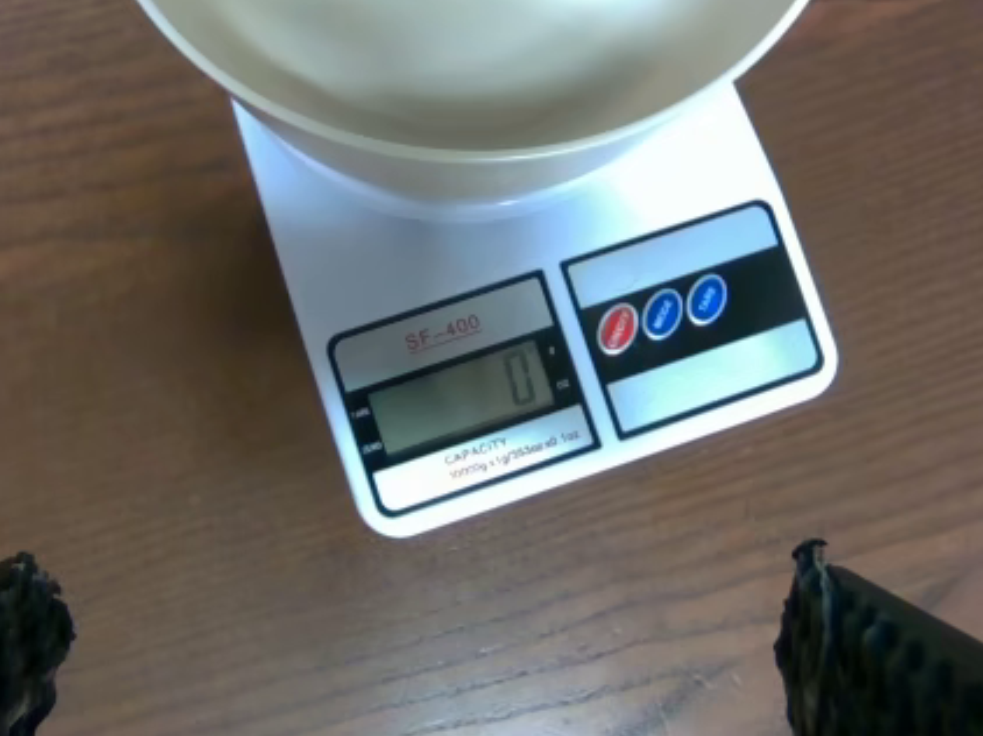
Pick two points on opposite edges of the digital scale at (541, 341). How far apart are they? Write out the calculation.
True span: about 15.0 cm
Opposite edges: (301, 330), (774, 178)
Span in pixels = sqrt((774 - 301)^2 + (330 - 178)^2) = 497 px
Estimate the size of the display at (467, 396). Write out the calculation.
True span: about 5.0 cm
Opposite edges: (379, 424), (543, 372)
Span in pixels = sqrt((543 - 379)^2 + (424 - 372)^2) = 172 px
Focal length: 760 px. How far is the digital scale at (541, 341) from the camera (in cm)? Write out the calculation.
Depth = focal length * true span / span in pixels = 760 * 15.0 / 497 = 22.9 cm
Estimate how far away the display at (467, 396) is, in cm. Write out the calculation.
Depth = focal length * true span / span in pixels = 760 * 5.0 / 172 = 22.1 cm
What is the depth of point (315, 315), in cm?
22.2
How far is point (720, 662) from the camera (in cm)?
22.4
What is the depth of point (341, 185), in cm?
22.8
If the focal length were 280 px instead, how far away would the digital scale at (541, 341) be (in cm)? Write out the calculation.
Depth = focal length * true span / span in pixels = 280 * 15.0 / 497 = 8.5 cm
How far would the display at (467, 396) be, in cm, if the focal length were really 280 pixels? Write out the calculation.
Depth = focal length * true span / span in pixels = 280 * 5.0 / 172 = 8.1 cm
